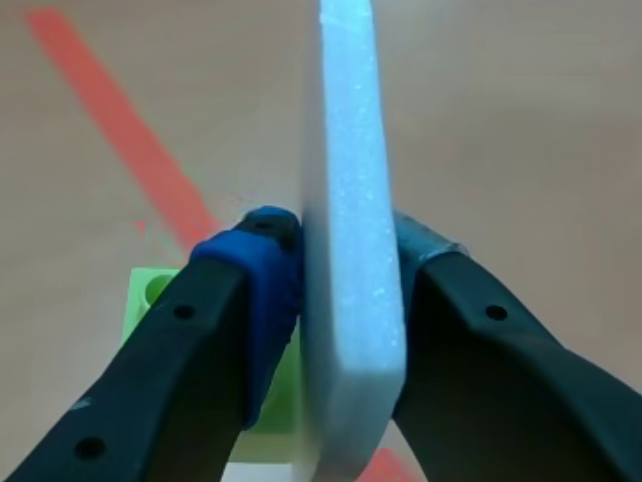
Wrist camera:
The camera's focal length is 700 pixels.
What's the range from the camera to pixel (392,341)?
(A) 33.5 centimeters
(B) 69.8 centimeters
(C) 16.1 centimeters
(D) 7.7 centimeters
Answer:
D
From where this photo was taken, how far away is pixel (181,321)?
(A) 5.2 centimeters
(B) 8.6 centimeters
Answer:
B
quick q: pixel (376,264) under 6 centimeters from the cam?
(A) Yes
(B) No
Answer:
B
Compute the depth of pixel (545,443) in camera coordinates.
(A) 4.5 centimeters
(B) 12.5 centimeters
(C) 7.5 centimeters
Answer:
C
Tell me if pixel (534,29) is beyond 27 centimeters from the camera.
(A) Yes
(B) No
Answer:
A
